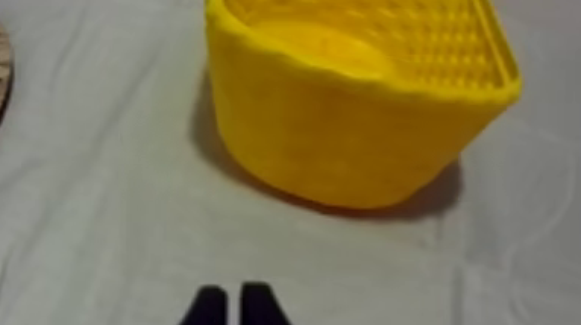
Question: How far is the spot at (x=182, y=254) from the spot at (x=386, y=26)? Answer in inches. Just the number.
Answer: 10.5

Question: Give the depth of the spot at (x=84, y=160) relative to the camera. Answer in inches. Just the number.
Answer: 13.1

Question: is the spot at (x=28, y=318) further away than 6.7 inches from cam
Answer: Yes

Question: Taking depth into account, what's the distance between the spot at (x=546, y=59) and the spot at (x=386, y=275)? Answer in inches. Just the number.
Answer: 14.5

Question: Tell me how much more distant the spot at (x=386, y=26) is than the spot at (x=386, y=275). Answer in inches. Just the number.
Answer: 5.6

